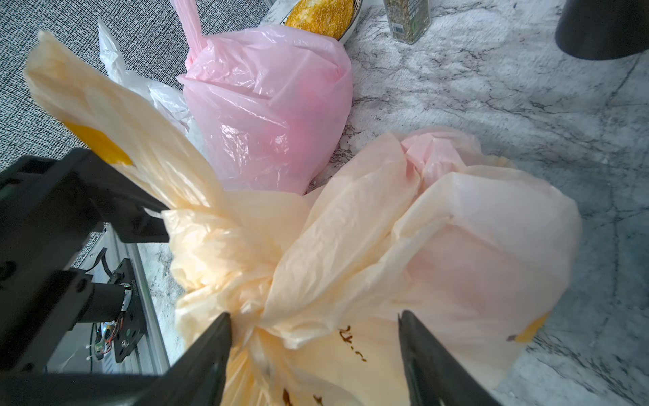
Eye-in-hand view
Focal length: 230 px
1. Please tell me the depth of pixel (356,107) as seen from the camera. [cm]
35 cm.
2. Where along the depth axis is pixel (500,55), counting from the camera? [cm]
27 cm.
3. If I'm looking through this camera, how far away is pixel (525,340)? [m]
0.16 m.
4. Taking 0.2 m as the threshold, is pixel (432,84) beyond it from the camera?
Yes.
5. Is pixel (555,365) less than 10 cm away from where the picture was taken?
No.
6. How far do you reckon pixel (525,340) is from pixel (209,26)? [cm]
84 cm.
